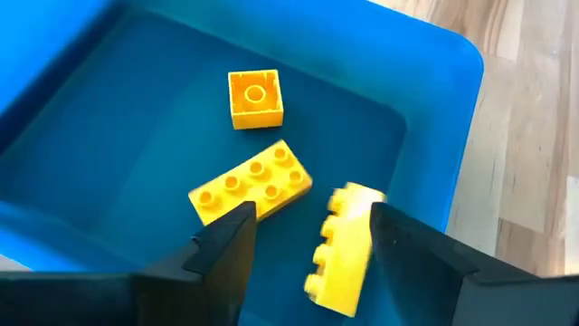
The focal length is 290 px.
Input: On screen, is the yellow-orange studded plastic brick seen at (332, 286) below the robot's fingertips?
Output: Yes.
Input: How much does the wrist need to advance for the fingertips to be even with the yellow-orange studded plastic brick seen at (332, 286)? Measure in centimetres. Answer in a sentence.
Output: Only counting the approach direction, the yellow-orange studded plastic brick seen at (332, 286) is forward of the fingertip plane by 1.8 cm.
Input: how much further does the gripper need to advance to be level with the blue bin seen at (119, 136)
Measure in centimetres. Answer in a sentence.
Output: Only counting the approach direction, the blue bin seen at (119, 136) is forward of the fingertip plane by 9.2 cm.
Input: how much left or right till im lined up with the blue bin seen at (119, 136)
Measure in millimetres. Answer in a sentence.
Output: Centering the tool tip on the blue bin seen at (119, 136) calls for a sideways translation of 125 mm left.
